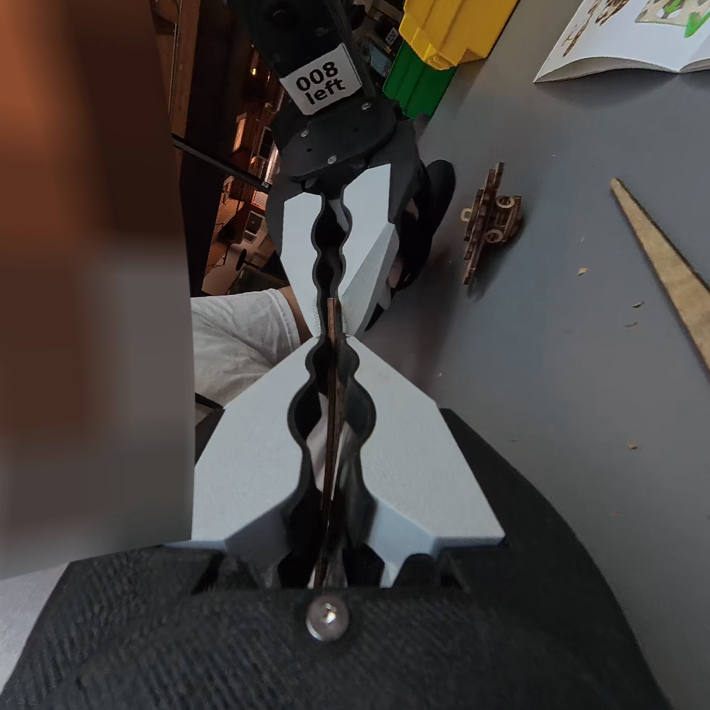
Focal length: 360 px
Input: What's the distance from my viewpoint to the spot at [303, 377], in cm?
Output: about 10.6 cm
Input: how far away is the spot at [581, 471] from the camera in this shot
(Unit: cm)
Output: about 10.2 cm
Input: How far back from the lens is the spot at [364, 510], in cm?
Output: about 7.0 cm
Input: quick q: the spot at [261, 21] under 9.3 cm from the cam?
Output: nope
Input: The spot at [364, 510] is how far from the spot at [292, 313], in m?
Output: about 0.396 m
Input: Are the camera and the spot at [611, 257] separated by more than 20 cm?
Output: nope
